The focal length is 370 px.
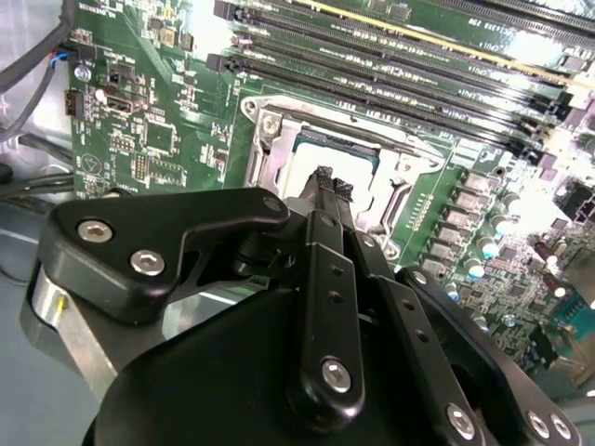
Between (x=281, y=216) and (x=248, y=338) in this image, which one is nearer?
(x=248, y=338)

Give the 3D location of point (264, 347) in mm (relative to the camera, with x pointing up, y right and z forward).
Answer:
(-24, -6, 70)

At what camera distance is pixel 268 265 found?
110 millimetres

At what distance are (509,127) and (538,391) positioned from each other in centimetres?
12.0

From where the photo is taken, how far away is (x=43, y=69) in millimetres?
202

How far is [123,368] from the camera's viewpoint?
0.206 feet

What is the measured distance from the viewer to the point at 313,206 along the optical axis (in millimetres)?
138

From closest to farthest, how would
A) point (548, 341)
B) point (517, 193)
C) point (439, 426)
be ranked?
1. point (439, 426)
2. point (517, 193)
3. point (548, 341)

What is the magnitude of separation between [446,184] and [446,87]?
0.047 meters

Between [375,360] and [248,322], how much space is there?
0.029 meters

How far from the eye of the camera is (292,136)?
0.178 m

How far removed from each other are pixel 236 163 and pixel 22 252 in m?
0.148

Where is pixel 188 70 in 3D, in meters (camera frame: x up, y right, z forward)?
(0.073, -0.052, 0.178)

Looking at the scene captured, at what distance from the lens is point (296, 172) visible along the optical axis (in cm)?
18.6

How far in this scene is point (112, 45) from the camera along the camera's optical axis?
17.8cm

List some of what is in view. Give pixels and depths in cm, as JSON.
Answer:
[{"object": "chip", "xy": [299, 175], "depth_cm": 18.6}, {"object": "cpu cover", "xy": [269, 149], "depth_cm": 18.5}]

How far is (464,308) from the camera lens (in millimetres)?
218

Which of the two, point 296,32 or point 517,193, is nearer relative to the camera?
point 296,32
